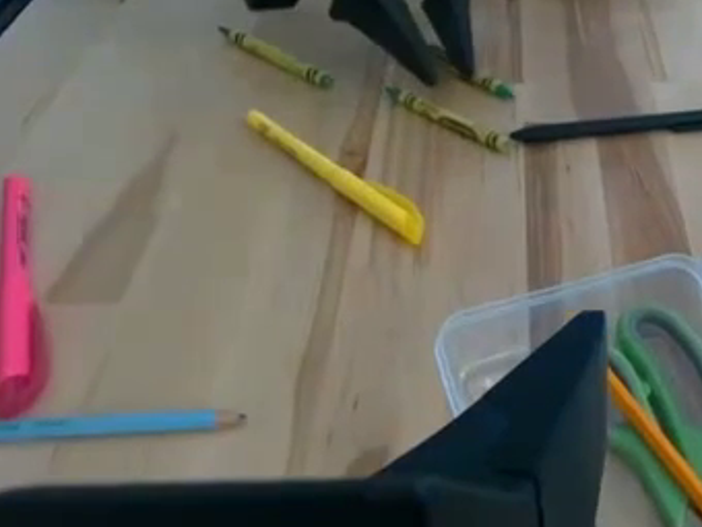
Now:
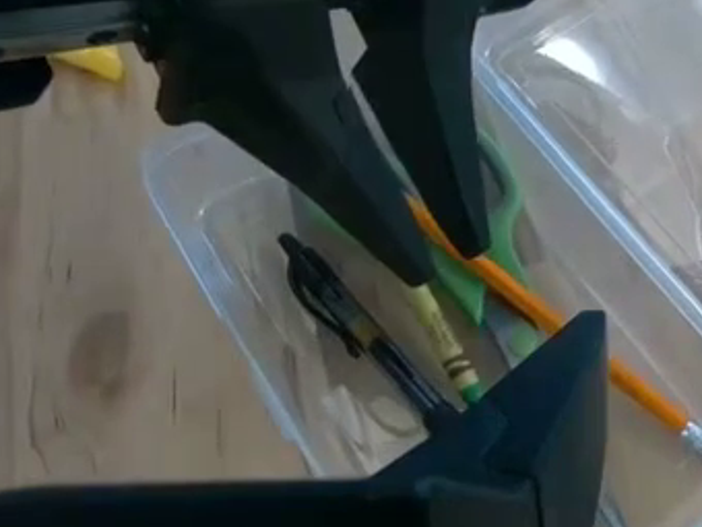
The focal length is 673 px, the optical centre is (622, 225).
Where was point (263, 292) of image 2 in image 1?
hidden
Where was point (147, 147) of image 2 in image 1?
[432, 308]
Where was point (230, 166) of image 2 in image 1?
[490, 337]
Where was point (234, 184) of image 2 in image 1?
[491, 354]
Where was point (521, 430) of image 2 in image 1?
on the gripper
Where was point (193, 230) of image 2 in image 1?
[453, 389]
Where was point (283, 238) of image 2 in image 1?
hidden
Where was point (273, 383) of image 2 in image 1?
out of view
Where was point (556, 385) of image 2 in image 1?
on the gripper
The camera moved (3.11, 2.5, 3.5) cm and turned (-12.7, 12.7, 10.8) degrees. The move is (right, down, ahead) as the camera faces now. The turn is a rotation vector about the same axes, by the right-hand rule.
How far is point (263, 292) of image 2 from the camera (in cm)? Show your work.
Same point in image 1: hidden, so can't triangulate
Depth by eye ≈ 24.2 cm
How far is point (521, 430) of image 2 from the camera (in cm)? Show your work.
Same point in image 1: it moves with the camera, so can't triangulate
Depth by eye ≈ 6.6 cm
